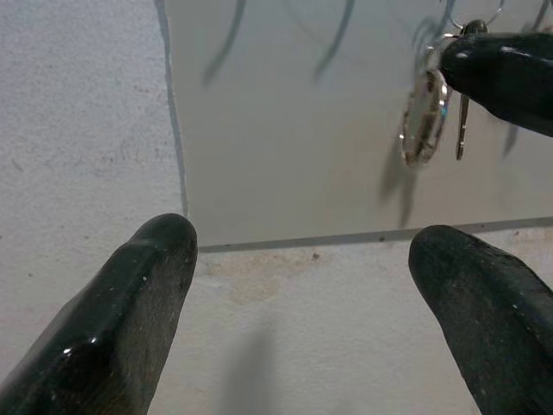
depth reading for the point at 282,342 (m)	0.295
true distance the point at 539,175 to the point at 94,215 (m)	0.315
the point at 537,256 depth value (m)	0.293
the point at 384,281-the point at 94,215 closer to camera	point at 94,215
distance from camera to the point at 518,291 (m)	0.064
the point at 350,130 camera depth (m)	0.225
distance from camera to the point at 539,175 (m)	0.259
